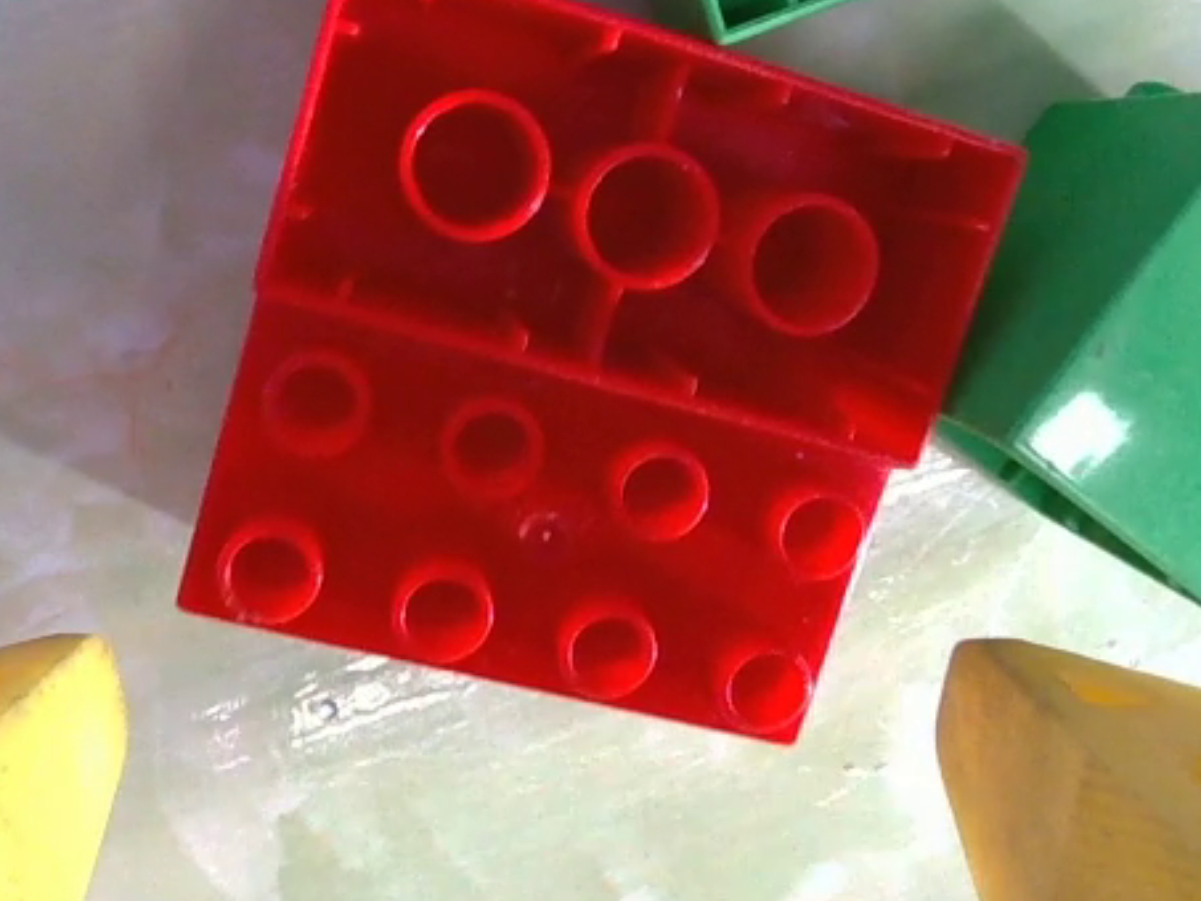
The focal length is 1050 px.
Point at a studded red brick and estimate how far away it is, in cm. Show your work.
Position in the image: (518, 555)
Endpoints: (219, 448), (836, 614)
Apparent size = √((836 - 219)² + (614 - 448)²) = 639 px
Real size ≈ 6.2 cm
Distance = focal length · real size / apparent size = 1050 · 6.2 / 639 = 10.2 cm
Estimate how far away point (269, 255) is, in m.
0.089
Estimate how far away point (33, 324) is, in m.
0.110
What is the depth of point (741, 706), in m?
0.103
